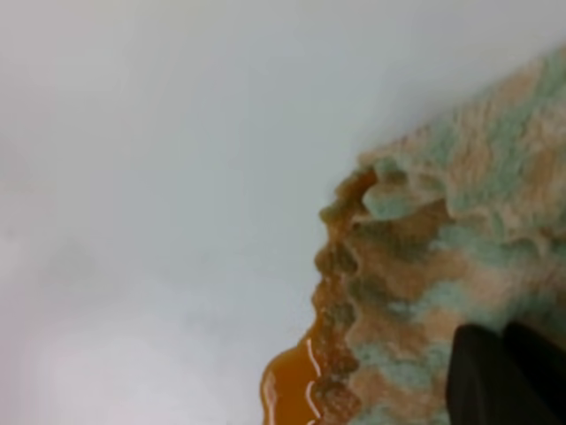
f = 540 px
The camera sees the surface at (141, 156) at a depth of fifteen centimetres.
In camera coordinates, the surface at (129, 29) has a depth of fifteen centimetres.
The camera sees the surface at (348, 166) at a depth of thirteen centimetres.
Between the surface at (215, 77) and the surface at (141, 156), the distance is three centimetres.
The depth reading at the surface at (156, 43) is fifteen centimetres.
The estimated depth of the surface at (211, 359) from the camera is fifteen centimetres.
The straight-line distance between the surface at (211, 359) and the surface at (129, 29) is nine centimetres.
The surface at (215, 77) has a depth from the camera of fourteen centimetres.
